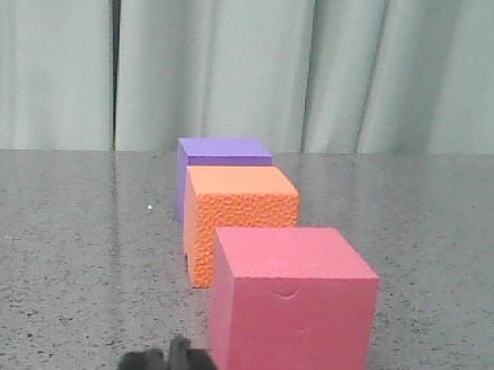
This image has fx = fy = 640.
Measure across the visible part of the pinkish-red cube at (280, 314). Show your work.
True span ≈ 7.7 cm
Edge pixels: (209, 314), (373, 314)
Span in the image = 373 − 209 = 164 px
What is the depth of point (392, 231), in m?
0.49
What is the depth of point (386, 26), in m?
0.69
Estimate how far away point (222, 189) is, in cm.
37.4
